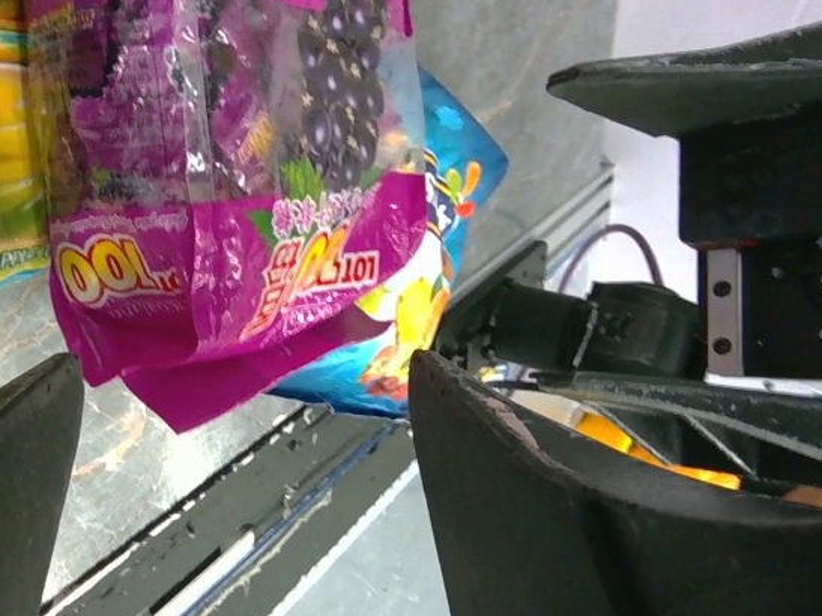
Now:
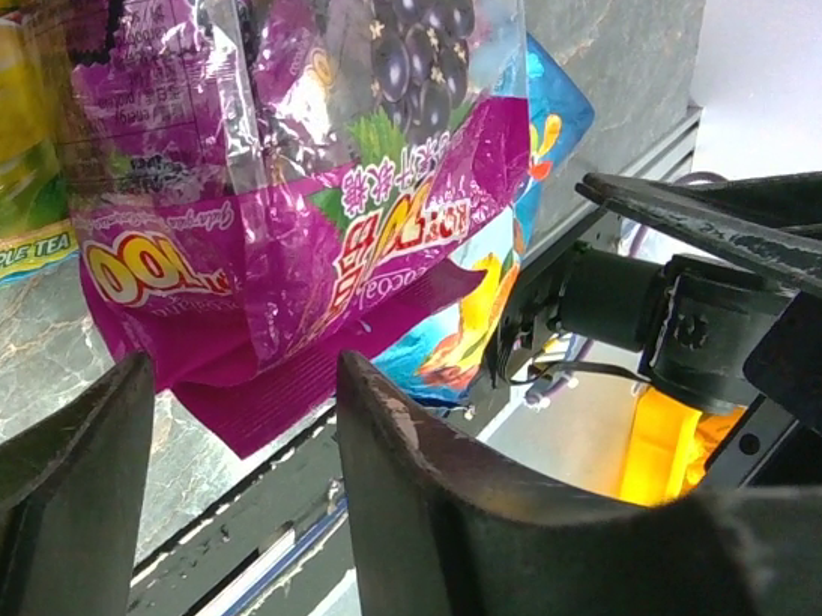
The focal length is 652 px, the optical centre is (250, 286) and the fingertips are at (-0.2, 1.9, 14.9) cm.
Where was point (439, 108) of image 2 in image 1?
[353, 168]
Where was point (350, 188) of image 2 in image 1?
[279, 214]
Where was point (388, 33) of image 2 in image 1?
[315, 104]
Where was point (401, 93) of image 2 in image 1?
[324, 150]
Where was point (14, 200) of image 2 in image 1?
[31, 209]
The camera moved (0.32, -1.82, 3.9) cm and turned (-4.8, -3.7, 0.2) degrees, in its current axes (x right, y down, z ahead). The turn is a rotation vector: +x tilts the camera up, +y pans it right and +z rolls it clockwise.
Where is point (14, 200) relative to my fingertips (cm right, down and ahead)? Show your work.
Match in image 1: (31, 209)
Lens distortion: small
Without the rotation = (31, 209) rotated by (4.8, 3.7, -0.2) degrees = (74, 156)
Parallax in x = 74 - 14 = 60 px
Pixels from centre = 74 - 250 = -176 px
Depth = (focal length * move right - pixels from centre * move ahead) / parallax = (652 * 0.32 - (-176) * 3.9) / 60 = (208.64 - (-686.4)) / 60 = 895.04 / 60 = 14.9 cm
Right of the camera = (x - centre x) * depth / focal length = (14 - 250) * 14.9 / 652 = -5.4 cm
Down from the camera = (y - centre y) * depth / focal length = (200 - 286) * 14.9 / 652 = -2.0 cm
Offset = (right, down, depth) - fingertips = (-5.4, -2.0, 14.9) - (-0.2, 1.9, 14.9) = (-5.2, -3.9, 0.0) cm
Between the fingers? no
